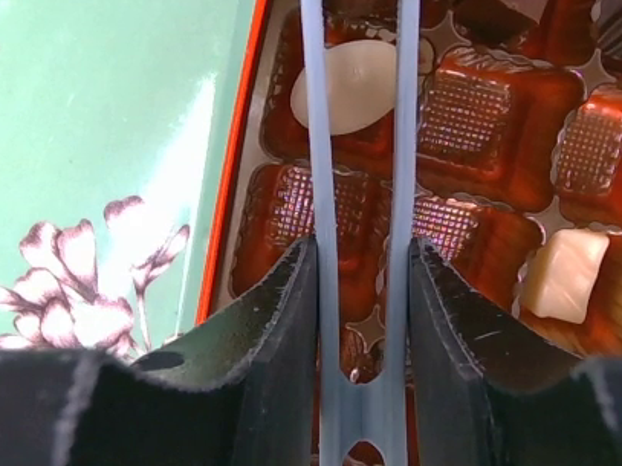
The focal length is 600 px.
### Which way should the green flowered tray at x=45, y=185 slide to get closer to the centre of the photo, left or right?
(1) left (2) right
2

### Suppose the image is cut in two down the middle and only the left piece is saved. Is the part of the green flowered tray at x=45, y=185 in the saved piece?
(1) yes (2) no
1

